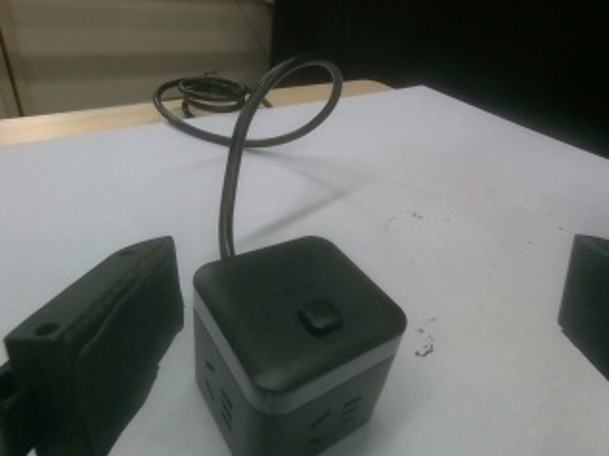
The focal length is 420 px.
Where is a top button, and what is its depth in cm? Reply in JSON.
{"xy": [320, 317], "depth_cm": 13.4}
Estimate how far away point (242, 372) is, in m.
0.12
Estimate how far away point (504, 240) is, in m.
0.31
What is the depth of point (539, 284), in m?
0.27
